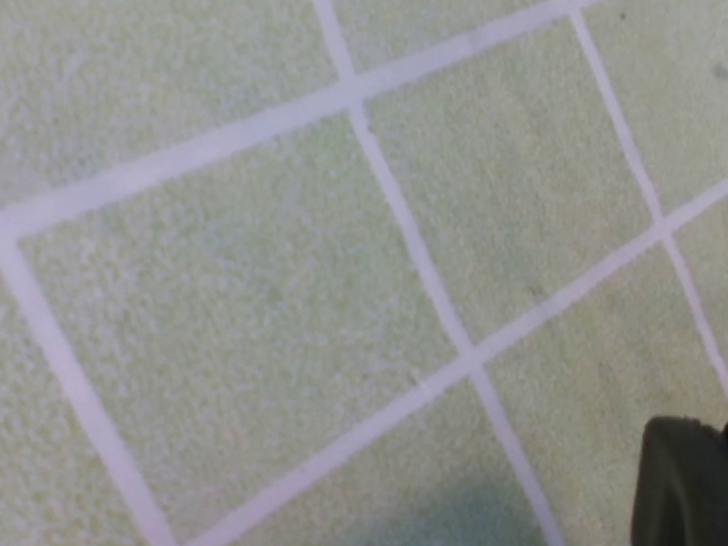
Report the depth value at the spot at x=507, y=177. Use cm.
12.6

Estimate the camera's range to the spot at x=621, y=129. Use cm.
14.1

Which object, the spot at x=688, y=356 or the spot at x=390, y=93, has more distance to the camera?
spot at x=688, y=356

